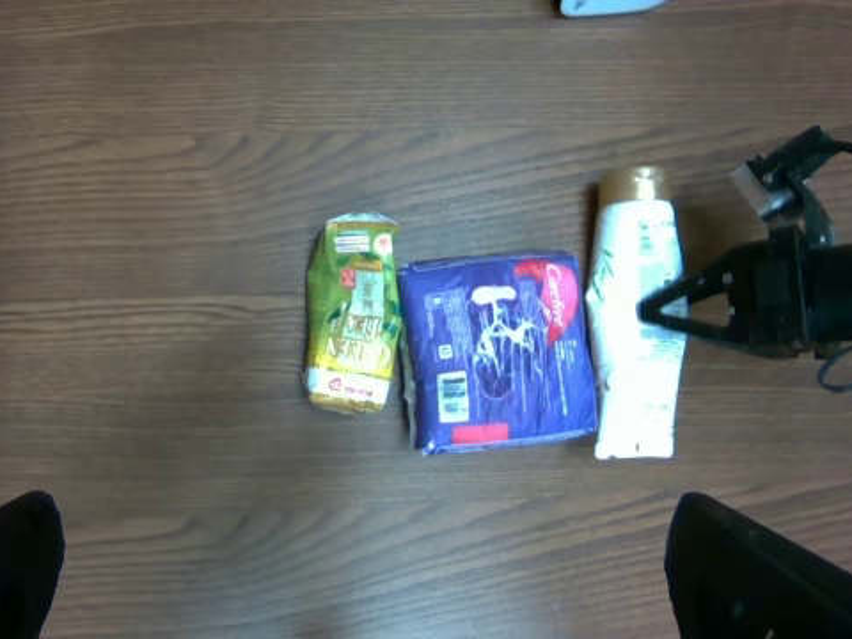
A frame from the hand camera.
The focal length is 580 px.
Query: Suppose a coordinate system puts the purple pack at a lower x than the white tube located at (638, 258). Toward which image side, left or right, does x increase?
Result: right
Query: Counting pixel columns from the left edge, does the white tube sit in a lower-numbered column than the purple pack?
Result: no
